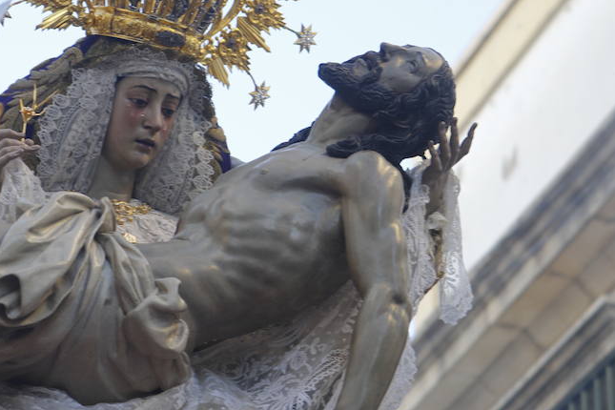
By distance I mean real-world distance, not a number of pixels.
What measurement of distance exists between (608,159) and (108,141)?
856 centimetres

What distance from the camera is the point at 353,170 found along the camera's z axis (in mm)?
9425

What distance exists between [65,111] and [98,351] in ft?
4.97

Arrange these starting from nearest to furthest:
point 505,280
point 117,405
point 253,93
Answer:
1. point 117,405
2. point 253,93
3. point 505,280

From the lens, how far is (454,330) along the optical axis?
69.0 ft

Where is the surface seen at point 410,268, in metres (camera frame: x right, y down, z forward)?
(0.21, 0.13, 9.56)

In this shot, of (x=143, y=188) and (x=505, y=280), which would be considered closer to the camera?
(x=143, y=188)

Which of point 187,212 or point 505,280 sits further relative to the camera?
point 505,280

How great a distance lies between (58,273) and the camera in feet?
28.9

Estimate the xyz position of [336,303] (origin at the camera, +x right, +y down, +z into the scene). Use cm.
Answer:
(6, 20, 959)

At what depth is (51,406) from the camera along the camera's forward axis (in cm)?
895

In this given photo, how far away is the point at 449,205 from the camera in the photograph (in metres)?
9.91

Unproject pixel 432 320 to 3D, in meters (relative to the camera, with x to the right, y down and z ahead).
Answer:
(0.57, 0.53, 21.38)

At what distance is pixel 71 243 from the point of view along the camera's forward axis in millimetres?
8969

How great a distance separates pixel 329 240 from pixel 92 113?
1.16 meters

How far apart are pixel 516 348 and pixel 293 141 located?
1042cm

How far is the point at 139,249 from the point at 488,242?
1177 cm

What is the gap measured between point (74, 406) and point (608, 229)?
33.5 ft

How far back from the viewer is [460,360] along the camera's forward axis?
68.6 feet

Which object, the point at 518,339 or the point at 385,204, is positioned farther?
the point at 518,339

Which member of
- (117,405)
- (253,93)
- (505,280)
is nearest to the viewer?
(117,405)

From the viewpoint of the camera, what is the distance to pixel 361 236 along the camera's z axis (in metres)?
9.23

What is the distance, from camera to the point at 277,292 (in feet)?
30.7
